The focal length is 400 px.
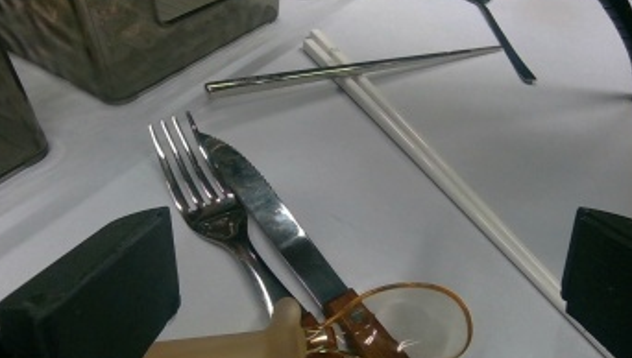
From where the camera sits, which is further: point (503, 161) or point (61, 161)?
point (503, 161)

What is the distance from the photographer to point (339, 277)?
14.8 centimetres

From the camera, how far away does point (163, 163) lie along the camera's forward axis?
178mm

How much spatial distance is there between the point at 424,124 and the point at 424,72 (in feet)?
0.197

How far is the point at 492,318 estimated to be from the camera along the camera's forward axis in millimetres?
150

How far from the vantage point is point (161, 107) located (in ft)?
0.707

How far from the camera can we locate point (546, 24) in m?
0.364

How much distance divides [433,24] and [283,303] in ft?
0.949

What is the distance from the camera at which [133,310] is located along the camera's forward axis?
0.072 m

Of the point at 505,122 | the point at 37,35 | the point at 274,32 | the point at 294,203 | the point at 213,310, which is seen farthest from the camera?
the point at 274,32

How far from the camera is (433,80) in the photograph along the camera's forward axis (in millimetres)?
271

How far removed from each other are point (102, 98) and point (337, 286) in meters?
0.156

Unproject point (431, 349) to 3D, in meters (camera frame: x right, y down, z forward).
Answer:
(0.041, 0.060, 0.137)

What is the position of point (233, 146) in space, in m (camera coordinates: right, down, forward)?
(-0.040, -0.016, 0.201)

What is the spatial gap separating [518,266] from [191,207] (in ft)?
0.462

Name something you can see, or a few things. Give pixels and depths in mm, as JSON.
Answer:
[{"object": "fork", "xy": [209, 198], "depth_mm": 172}, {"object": "wooden-handled knife", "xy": [283, 237], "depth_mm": 160}, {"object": "small strainer", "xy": [409, 327], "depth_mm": 142}]

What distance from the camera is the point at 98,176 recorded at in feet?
0.585

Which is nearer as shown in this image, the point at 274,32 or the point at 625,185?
the point at 625,185
